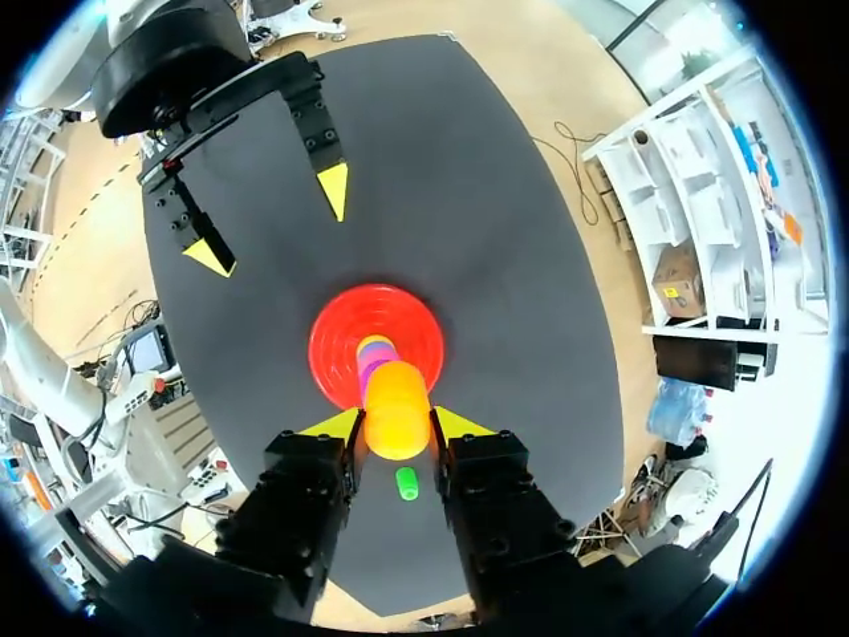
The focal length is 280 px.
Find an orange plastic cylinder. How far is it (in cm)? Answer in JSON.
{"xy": [395, 427], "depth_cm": 9.2}
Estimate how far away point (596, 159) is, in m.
1.14
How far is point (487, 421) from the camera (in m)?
0.39
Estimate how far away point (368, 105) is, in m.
0.36
